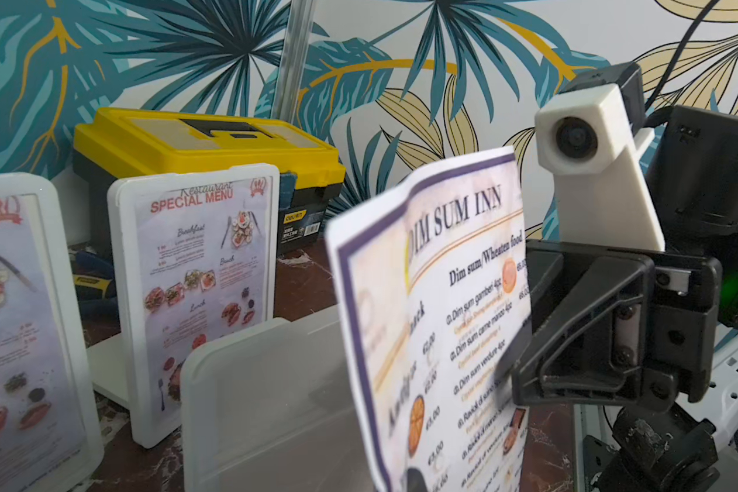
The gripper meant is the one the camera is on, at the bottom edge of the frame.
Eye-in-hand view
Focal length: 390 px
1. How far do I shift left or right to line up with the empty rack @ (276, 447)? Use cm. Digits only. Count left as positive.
7.0
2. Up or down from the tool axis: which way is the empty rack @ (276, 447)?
down
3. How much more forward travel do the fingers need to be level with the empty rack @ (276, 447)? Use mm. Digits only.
93
